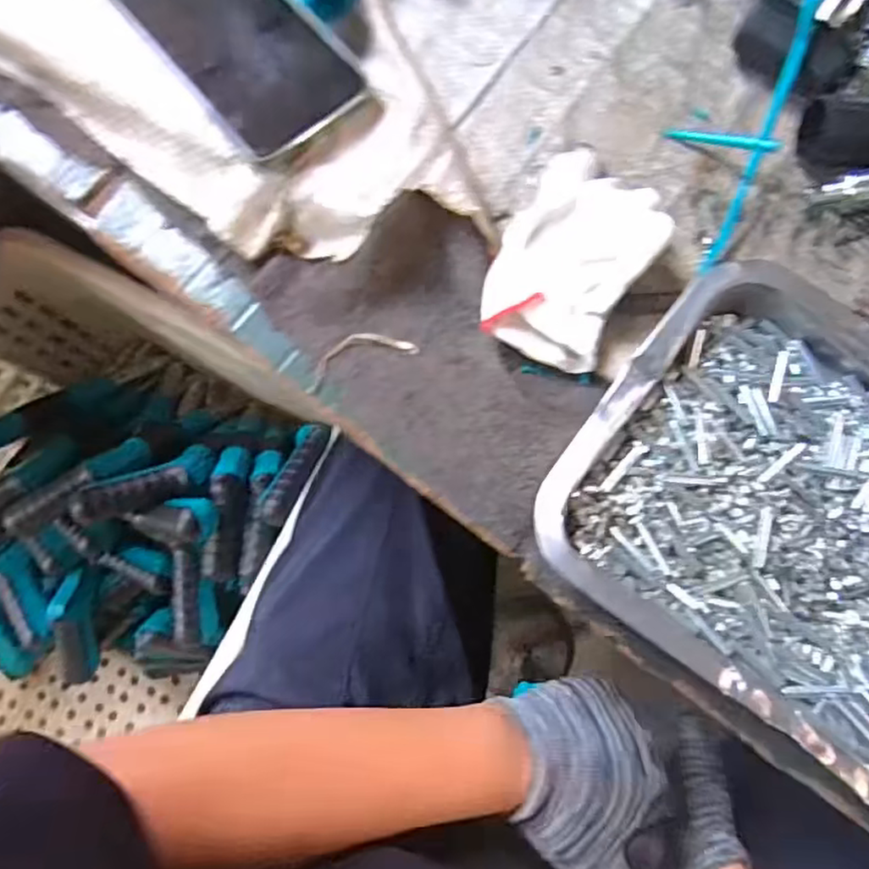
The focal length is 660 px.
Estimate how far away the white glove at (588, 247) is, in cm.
34.6
